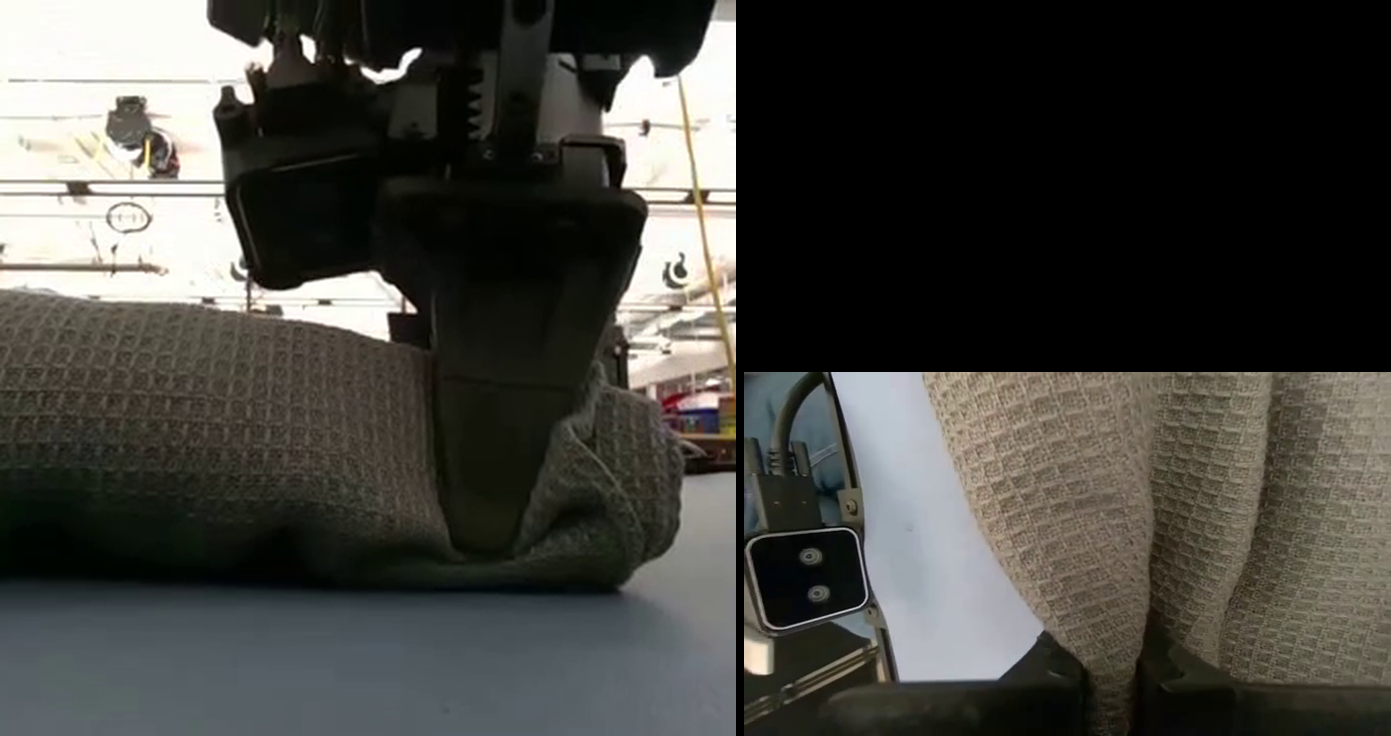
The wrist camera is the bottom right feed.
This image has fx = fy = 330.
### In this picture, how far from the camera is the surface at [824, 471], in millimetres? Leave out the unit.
175

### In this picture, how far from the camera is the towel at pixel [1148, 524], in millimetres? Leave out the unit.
72

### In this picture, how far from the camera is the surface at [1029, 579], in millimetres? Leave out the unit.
71

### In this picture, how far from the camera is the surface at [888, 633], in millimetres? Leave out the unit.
188

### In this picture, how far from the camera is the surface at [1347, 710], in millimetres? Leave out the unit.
35

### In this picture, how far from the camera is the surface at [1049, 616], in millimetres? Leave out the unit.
71

